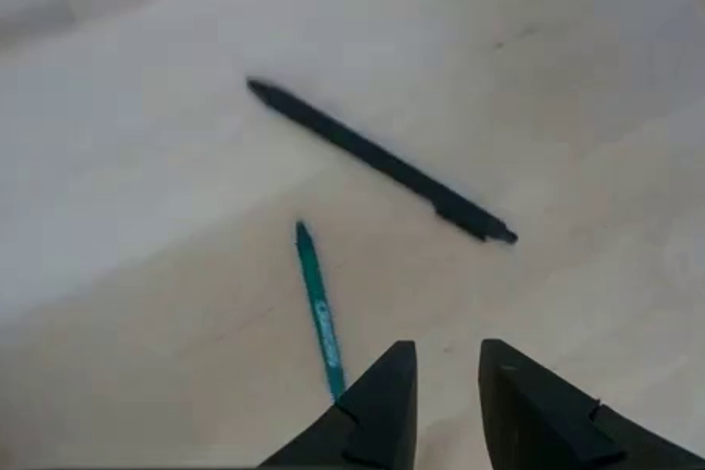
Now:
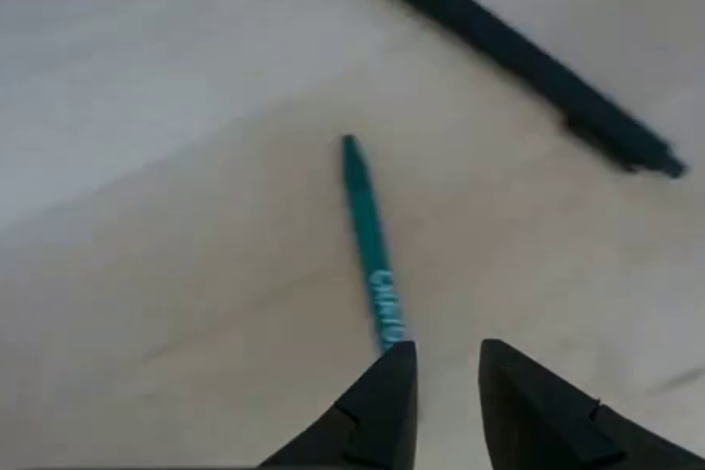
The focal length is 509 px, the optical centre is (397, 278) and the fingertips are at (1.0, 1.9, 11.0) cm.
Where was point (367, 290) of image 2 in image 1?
[312, 314]
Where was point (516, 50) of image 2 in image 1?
[400, 169]
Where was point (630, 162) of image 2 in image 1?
[481, 234]
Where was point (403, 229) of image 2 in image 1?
[334, 278]
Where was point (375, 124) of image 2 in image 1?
[315, 214]
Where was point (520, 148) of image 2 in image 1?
[407, 227]
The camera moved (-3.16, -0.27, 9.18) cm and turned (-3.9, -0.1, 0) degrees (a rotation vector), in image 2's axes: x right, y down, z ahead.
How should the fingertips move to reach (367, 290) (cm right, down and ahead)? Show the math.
In image 1: (312, 314)
Lens distortion: small
Corrected for the turn = (312, 314) rotated by (3.9, 0.1, 0) degrees = (313, 279)
Disparity in x = 313 - 367 = -54 px
Pixels from centre = 313 - 397 = -84 px
Depth = (focal length * move right - pixels from centre * move ahead) / disparity = (509 * (-3.16) - (-84) * 9.18) / (-54) = (-1608.44 - (-771.12)) / (-54) = -837.32 / (-54) = 15.5 cm
Right of the camera = (x - centre x) * depth / focal length = (367 - 397) * 15.5 / 509 = -0.9 cm
Down from the camera = (y - centre y) * depth / focal length = (290 - 278) * 15.5 / 509 = 0.4 cm
Offset = (right, down, depth) - fingertips = (-0.9, 0.4, 15.5) - (1.0, 1.9, 11.0) = (-1.9, -1.5, 4.5) cm
Is that point where the fingertips would close? no
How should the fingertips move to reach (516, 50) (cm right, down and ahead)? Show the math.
In image 1: (400, 169)
Lens distortion: small
Corrected for the turn = (400, 169) rotated by (3.9, 0.1, 0) degrees = (401, 132)
Disparity in x = 401 - 516 = -115 px
Pixels from centre = 401 - 397 = 4 px
Depth = (focal length * move right - pixels from centre * move ahead) / disparity = (509 * (-3.16) - 4 * 9.18) / (-115) = (-1608.44 - 36.72) / (-115) = -1645.16 / (-115) = 14.3 cm
Right of the camera = (x - centre x) * depth / focal length = (516 - 397) * 14.3 / 509 = 3.3 cm
Down from the camera = (y - centre y) * depth / focal length = (50 - 278) * 14.3 / 509 = -6.4 cm
Offset = (right, down, depth) - fingertips = (3.3, -6.4, 14.3) - (1.0, 1.9, 11.0) = (2.3, -8.3, 3.3) cm
Is that point where the fingertips would close? no
